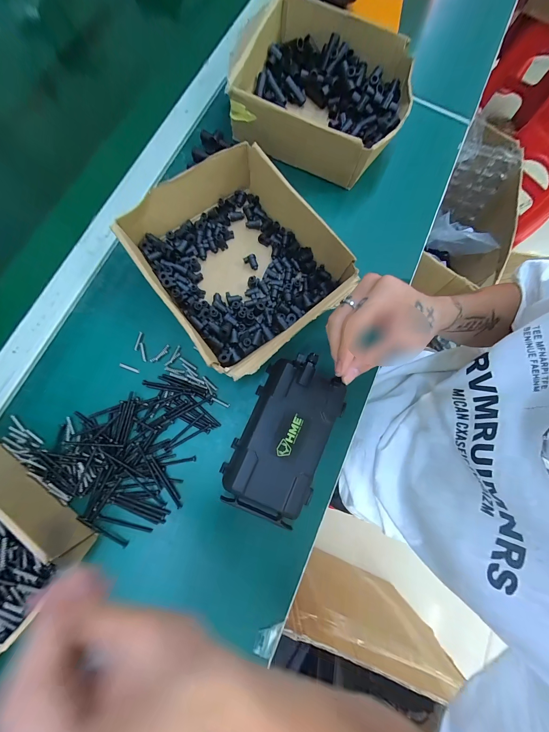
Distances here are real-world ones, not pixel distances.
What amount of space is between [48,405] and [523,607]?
0.507 meters

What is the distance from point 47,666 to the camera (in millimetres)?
127

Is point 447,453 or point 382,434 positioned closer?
point 447,453

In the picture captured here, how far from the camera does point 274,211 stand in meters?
0.364

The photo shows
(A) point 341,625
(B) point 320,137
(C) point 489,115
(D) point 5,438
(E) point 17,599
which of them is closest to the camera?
(E) point 17,599

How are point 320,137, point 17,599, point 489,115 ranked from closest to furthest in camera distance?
point 17,599 → point 320,137 → point 489,115

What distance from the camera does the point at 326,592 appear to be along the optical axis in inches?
25.04

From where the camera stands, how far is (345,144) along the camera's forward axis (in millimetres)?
344

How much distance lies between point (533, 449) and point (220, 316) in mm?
333

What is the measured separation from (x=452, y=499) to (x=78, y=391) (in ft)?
1.528

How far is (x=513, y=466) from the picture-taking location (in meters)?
0.236

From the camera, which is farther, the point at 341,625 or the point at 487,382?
the point at 341,625

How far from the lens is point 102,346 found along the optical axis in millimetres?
339

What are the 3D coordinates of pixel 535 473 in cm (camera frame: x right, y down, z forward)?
(20.9, 8.6, 21.4)

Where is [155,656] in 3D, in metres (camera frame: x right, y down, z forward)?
(-0.065, 0.159, 0.146)

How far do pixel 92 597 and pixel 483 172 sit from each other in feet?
3.142

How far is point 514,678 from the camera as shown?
0.696ft

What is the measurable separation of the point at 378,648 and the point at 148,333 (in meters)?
0.721

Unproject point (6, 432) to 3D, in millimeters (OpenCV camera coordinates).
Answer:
(-308, 76, 306)

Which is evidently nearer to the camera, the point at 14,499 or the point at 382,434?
the point at 14,499

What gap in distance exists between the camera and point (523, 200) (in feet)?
4.037

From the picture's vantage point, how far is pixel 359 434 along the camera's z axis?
428 mm

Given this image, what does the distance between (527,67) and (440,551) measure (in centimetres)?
179.7
